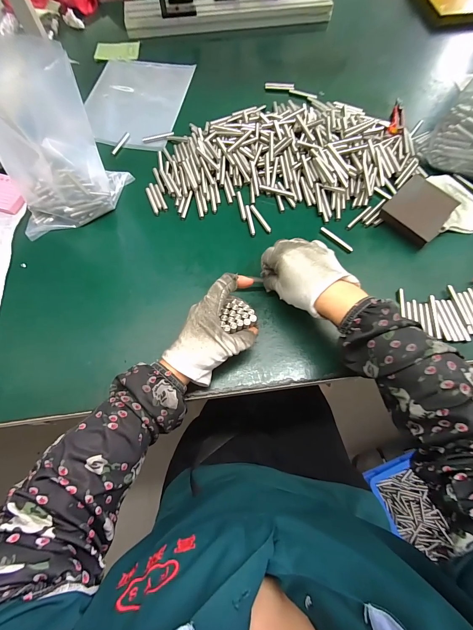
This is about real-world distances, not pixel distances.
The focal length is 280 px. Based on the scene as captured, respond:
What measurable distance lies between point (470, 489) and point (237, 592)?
0.590 feet

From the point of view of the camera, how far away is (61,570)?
200 millimetres

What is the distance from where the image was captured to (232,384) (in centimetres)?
34.6

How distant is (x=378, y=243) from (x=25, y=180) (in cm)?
52.4

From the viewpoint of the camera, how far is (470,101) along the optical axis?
422 millimetres

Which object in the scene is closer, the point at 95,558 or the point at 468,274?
the point at 95,558

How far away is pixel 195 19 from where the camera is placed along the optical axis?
68.0 cm

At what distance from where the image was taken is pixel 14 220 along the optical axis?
0.455m

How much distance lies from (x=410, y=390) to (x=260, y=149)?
438 millimetres

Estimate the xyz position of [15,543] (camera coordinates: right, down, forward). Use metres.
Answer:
(-0.167, 0.173, 0.214)

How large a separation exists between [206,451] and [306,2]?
1.035 meters

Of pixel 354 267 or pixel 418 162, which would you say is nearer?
pixel 354 267

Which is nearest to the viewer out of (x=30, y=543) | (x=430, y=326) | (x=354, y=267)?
(x=30, y=543)

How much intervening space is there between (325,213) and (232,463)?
43.3cm

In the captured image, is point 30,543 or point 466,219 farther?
point 466,219

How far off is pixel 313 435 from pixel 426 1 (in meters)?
1.093

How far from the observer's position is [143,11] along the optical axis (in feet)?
2.183

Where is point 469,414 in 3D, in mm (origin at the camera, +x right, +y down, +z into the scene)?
(182, 78, 221)

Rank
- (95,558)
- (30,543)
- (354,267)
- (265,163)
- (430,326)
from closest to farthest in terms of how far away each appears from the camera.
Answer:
(30,543), (95,558), (430,326), (354,267), (265,163)

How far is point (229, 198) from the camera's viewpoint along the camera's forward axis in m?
0.463

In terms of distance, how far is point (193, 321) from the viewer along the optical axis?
12.28 inches

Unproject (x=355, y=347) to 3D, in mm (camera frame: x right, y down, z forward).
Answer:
(118, 32, 279)

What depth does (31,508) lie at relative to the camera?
9.06 inches
